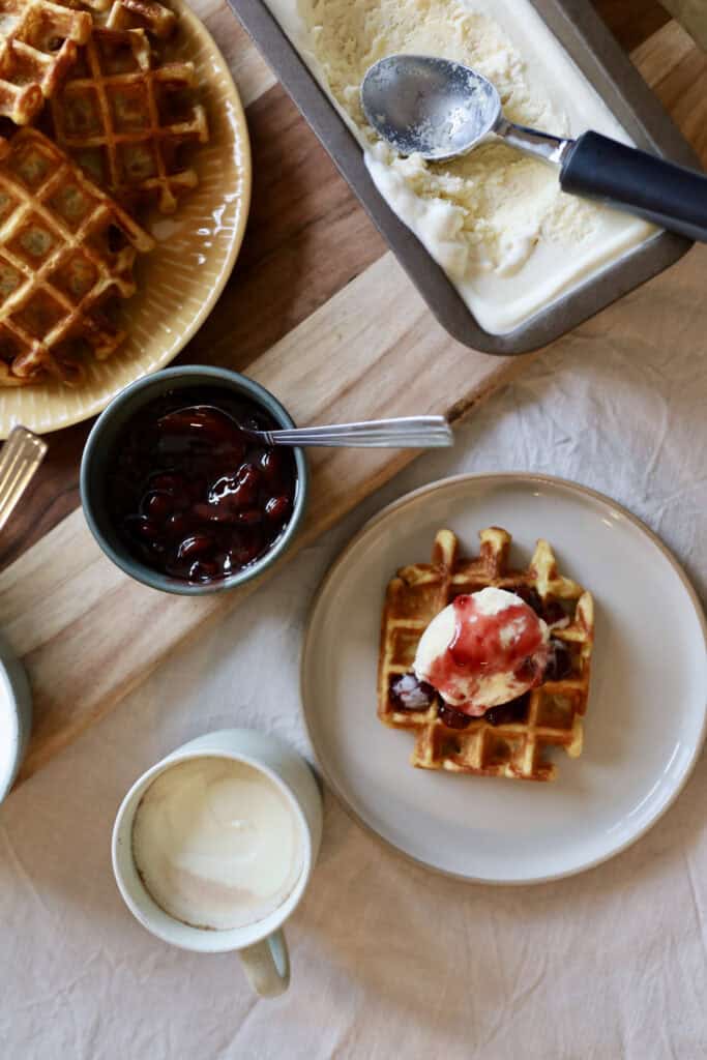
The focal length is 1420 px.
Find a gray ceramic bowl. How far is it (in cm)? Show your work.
Position in the image: (104, 450)
Edges: (164, 590), (186, 367)
Span in pixels = √((186 − 164)² + (590 − 367)²) = 224 px
True span ≈ 9.7 cm
Depth = focal length × true span ÷ span in pixels = 1420 × 9.7 ÷ 224 = 61.5 cm
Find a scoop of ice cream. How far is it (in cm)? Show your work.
Position in the image: (483, 651)
Edges: (420, 679), (543, 622)
Span in pixels = √((543 − 420)² + (679 − 622)²) = 136 px
True span ≈ 6.1 cm
Depth = focal length × true span ÷ span in pixels = 1420 × 6.1 ÷ 136 = 63.7 cm
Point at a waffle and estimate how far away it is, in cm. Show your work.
Position in the image: (510, 719)
Edges: (450, 531), (512, 777)
Span in pixels = √((512 − 450)² + (777 − 531)²) = 254 px
True span ≈ 11.8 cm
Depth = focal length × true span ÷ span in pixels = 1420 × 11.8 ÷ 254 = 66.0 cm
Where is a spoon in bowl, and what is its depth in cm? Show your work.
Position in the image: (317, 435)
Edges: (158, 422), (452, 437)
Span in pixels = √((452 − 158)² + (437 − 422)²) = 294 px
True span ≈ 12.7 cm
Depth = focal length × true span ÷ span in pixels = 1420 × 12.7 ÷ 294 = 61.3 cm
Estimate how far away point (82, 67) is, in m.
0.64
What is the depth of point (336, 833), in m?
0.70
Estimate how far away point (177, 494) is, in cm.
61.6
